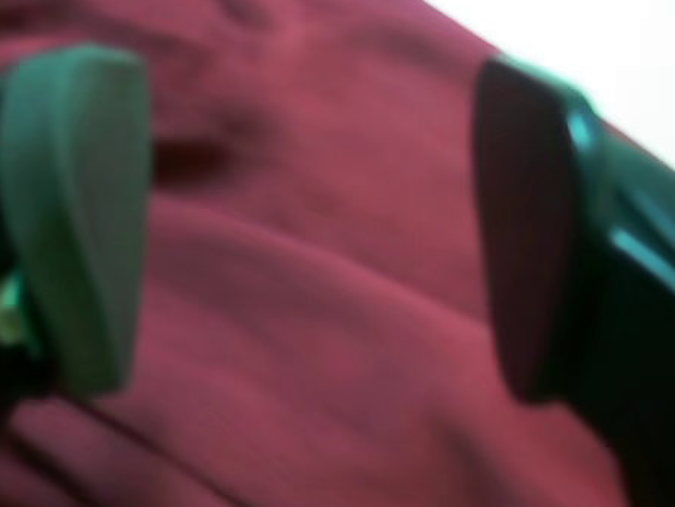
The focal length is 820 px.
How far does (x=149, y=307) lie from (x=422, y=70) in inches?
3.27

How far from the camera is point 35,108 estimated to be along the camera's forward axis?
8.0 cm

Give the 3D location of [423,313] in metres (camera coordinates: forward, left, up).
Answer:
(0.183, -0.019, -0.013)

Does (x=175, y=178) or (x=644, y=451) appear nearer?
(x=644, y=451)

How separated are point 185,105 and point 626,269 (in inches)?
5.14

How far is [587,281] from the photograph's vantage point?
8.4 centimetres

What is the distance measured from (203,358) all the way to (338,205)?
45 millimetres

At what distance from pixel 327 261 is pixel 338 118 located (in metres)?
0.033

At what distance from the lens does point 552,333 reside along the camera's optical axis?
3.55 inches

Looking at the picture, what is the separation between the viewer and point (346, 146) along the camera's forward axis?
0.187m

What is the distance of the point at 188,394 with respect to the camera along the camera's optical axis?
0.178 meters

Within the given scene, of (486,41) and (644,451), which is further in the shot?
(486,41)

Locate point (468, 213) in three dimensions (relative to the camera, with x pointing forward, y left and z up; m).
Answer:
(0.186, -0.029, 0.009)

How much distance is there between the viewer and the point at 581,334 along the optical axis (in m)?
0.090

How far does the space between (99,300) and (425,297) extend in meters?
0.105

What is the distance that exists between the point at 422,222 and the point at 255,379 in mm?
51

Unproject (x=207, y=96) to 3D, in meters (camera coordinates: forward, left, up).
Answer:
(0.189, 0.031, 0.037)

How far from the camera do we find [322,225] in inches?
7.34

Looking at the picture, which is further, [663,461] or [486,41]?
[486,41]

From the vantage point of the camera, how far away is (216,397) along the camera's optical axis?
17.8 centimetres

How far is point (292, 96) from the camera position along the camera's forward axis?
0.621ft
